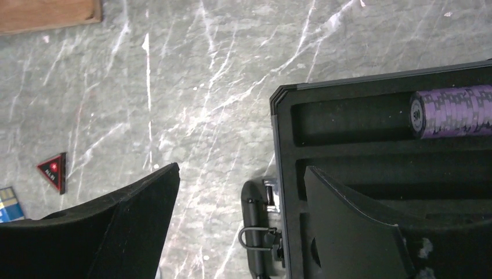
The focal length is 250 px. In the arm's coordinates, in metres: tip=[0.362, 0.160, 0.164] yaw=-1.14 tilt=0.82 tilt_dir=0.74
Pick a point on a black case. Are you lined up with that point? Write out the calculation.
Black case: at (340, 122)
Where the gripper would land, going straight down: (276, 148)
Error right in the picture ≈ 0.059 m
Error up in the picture ≈ 0.025 m
Picture right, in the arm's axes = (cos(yaw), sin(yaw)) = (cos(-1.14), sin(-1.14)) = (0.418, -0.909)
Picture up, in the arm's axes = (-sin(yaw), cos(yaw)) = (0.909, 0.418)
Move = error right × picture right + error up × picture up = 0.059 × (0.418, -0.909) + 0.025 × (0.909, 0.418) = (0.047, -0.043) m
Goal = tip + move = (0.362, 0.160) + (0.047, -0.043) = (0.409, 0.117) m
Length of the move = √(0.047² + (-0.043)²) = 0.064 m
Lined up (within 0.02 m)? 0.064 ≥ 0.02, so no
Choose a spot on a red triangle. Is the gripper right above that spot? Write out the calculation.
Red triangle: at (51, 168)
Where the gripper would land, going straight down: (276, 148)
Error right in the picture ≈ -0.369 m
Error up in the picture ≈ -0.054 m
Picture right, in the arm's axes = (cos(yaw), sin(yaw)) = (cos(-1.14), sin(-1.14)) = (0.418, -0.909)
Picture up, in the arm's axes = (-sin(yaw), cos(yaw)) = (0.909, 0.418)
Move = error right × picture right + error up × picture up = -0.369 × (0.418, -0.909) + (-0.054) × (0.909, 0.418) = (-0.203, 0.313) m
Goal = tip + move = (0.362, 0.160) + (-0.203, 0.313) = (0.159, 0.473) m
Length of the move = √((-0.203)² + 0.313²) = 0.373 m
Lined up (within 0.02 m)? 0.373 ≥ 0.02, so no
